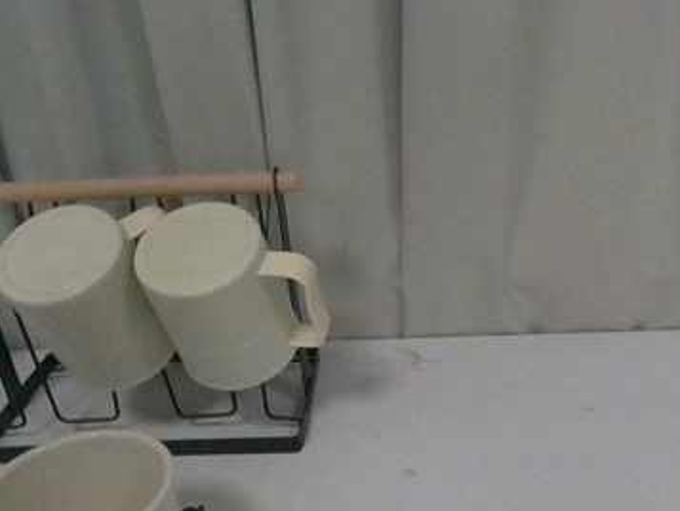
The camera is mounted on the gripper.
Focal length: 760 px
Operator: How much is the width of the cup near x=208, y=273?
Robot: 90 millimetres
